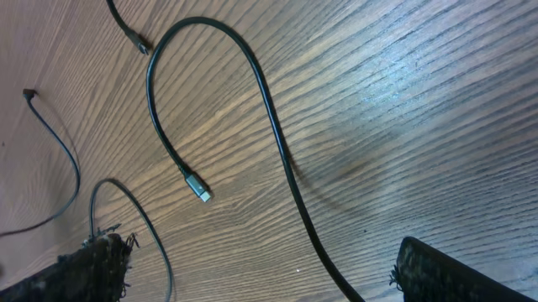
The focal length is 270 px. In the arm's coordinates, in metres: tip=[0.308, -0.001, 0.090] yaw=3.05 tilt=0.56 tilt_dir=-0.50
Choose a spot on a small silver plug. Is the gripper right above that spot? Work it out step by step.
Small silver plug: at (197, 189)
Spot straight below the gripper: (343, 175)
Offset right in the image ≈ -0.128 m
Offset up in the image ≈ -0.034 m
Image right, in the arm's axes = (cos(yaw), sin(yaw)) = (cos(3.05), sin(3.05)) = (-0.996, 0.091)
Image up, in the arm's axes = (-sin(yaw), cos(yaw)) = (-0.091, -0.996)
Move = offset right * image right + offset up * image up = -0.128 * (-0.996, 0.091) + (-0.034) * (-0.091, -0.996) = (0.131, 0.022) m
Goal = tip + move = (0.308, -0.001) + (0.131, 0.022) = (0.439, 0.021) m
Distance to move = sqrt(0.131^2 + 0.022^2) = 0.133 m
Lined up (within 0.02 m)? 0.133 >= 0.02, so no
